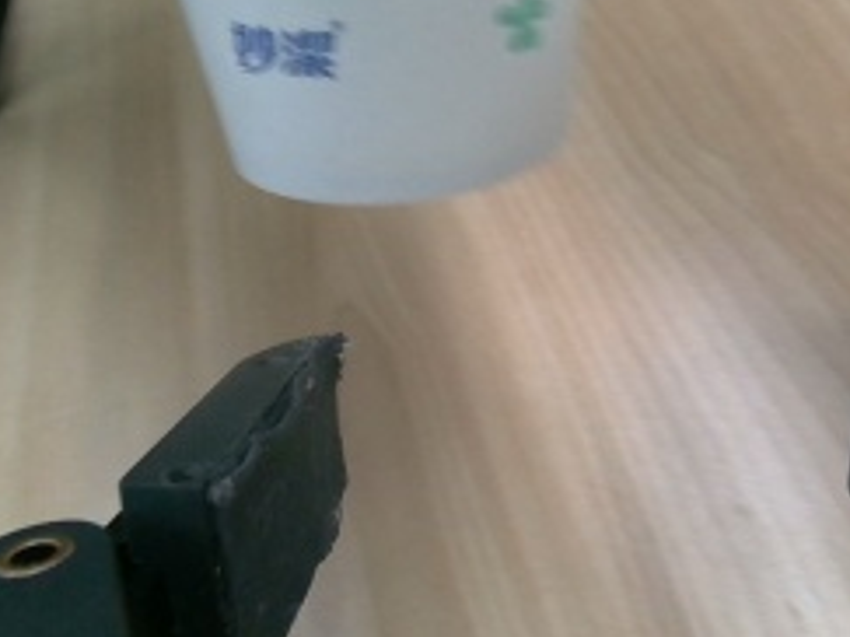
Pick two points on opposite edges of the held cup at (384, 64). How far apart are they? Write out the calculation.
Physical span ≈ 5.1 cm
Edges: (204, 64), (571, 64)
Apparent span = 571 - 204 = 367 px
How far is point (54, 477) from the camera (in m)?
0.213
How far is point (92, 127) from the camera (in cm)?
29.9
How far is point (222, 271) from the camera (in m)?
0.249
